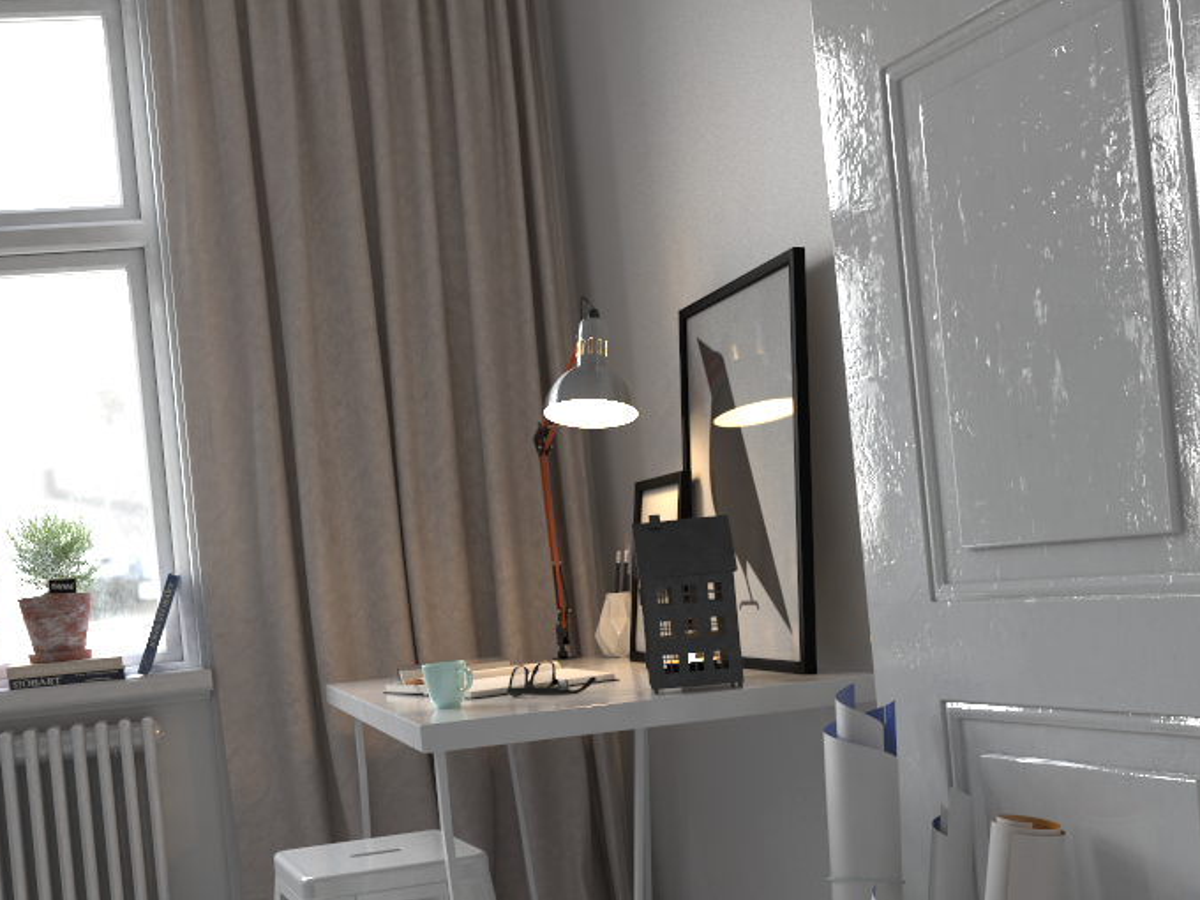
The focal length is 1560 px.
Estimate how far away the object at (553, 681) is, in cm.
234.9
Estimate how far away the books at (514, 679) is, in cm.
258.6
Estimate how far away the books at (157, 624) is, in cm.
333.3
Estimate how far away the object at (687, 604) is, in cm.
220.8
